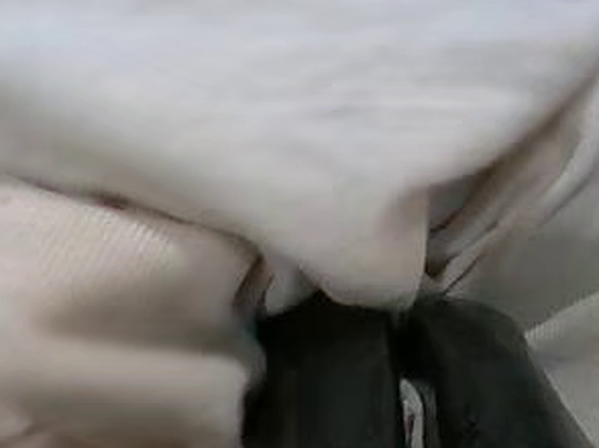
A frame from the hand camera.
Depth to the white cloth seen at 292,88, please. (Unit: m)
Its depth is about 0.077 m.
I want to know how far the spot at 186,100 is from the camera. (Unit: m)
About 0.073 m from the camera.
Now find how far the spot at 329,56 is from the white cloth seen at 292,88. (Unit: m)
I get 0.006 m.
Estimate the camera's range to the spot at 121,113. (Unit: m)
Estimated at 0.073 m.
Depth reading at the spot at 243,261? (Unit: m)
It's about 0.074 m away.
Compute the depth of the spot at 314,212 in camera coordinates. (Unit: m)
Roughly 0.071 m from the viewpoint.
What depth would a depth sensor at the camera report for the spot at 13,76? (Unit: m)
Somewhere near 0.074 m.
